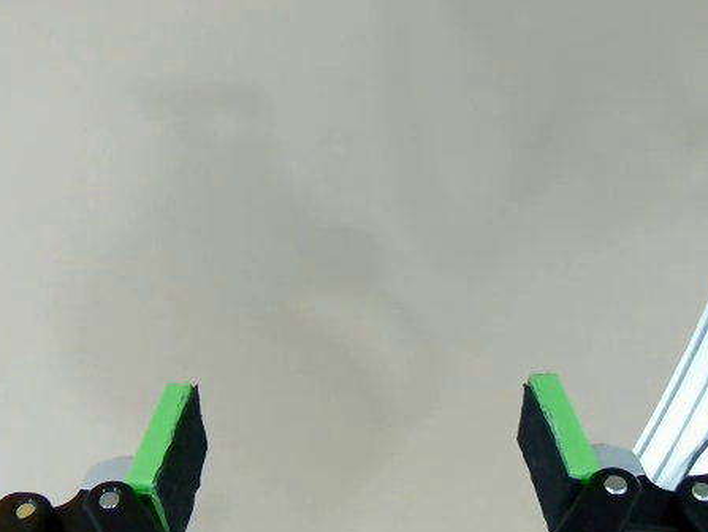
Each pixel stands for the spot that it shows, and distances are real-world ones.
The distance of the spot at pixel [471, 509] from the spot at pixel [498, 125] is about 9.5 in.
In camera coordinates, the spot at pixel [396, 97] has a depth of 13.5 in.
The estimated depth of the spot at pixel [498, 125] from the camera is 13.3 in.
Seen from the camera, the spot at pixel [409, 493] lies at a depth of 13.6 in.
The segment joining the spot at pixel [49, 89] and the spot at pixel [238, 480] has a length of 11.9 in.
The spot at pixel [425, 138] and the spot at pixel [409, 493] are 8.7 in apart.
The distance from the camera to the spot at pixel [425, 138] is 13.5 in.
